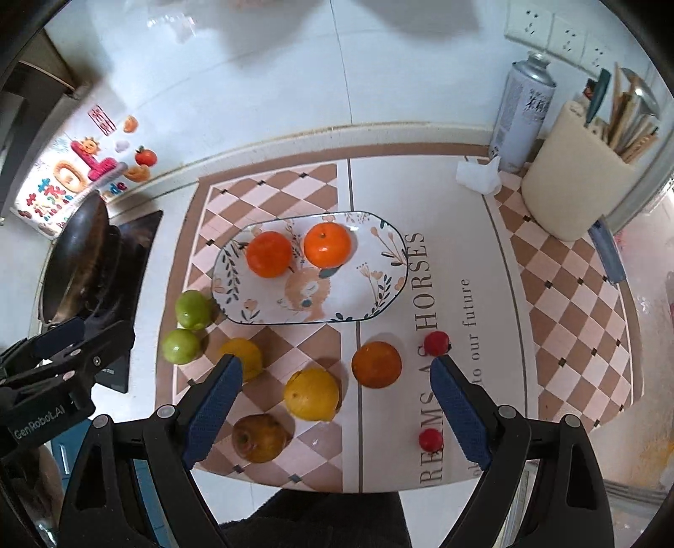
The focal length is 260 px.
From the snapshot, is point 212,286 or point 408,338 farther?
point 212,286

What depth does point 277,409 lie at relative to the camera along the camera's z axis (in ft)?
0.994

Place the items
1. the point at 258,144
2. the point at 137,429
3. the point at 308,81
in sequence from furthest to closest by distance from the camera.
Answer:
the point at 258,144 → the point at 308,81 → the point at 137,429

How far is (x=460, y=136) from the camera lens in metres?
0.401

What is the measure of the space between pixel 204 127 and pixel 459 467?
67.5cm

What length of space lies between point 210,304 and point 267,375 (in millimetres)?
147

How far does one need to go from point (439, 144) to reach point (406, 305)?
0.334m

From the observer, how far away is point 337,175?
424 mm

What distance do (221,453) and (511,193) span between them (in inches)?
24.57

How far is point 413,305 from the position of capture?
325 millimetres

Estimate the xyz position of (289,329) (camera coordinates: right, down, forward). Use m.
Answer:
(-0.061, 0.057, 0.340)

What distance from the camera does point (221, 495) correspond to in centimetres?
89.1

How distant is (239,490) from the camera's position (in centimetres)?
89.6

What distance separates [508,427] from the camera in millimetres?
59

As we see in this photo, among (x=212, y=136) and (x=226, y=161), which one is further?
(x=226, y=161)

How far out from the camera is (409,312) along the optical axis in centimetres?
32.3

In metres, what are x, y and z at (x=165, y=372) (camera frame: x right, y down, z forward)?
(-0.277, 0.141, 0.342)

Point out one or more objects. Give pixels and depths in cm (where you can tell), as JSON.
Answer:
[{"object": "flowered oval plate", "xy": [358, 291], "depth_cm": 33.5}, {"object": "brown pear-like fruit", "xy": [258, 439], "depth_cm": 24.3}, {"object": "cream utensil holder", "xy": [577, 186]}, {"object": "spray can", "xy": [522, 118], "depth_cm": 26.7}, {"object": "crumpled tissue", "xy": [478, 175], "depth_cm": 37.1}]
